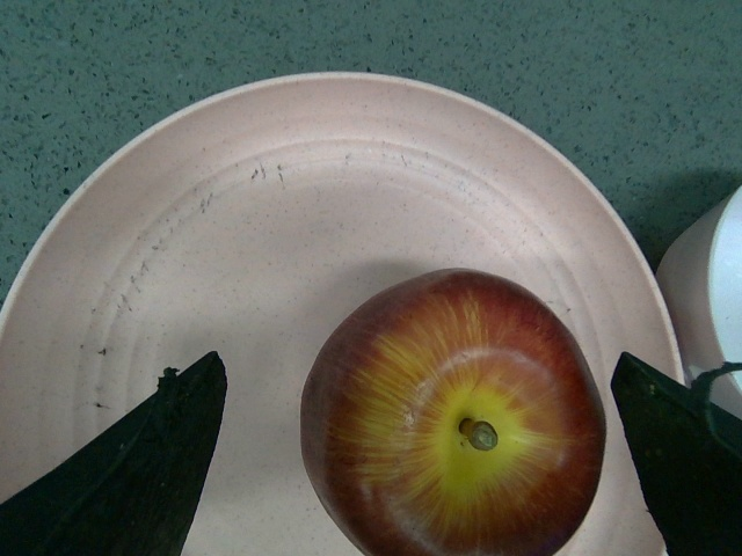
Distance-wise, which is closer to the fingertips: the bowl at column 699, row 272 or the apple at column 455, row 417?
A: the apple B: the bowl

A

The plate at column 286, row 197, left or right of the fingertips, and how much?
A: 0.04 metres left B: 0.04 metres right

A

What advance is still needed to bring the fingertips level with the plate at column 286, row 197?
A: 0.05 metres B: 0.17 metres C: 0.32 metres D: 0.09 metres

D

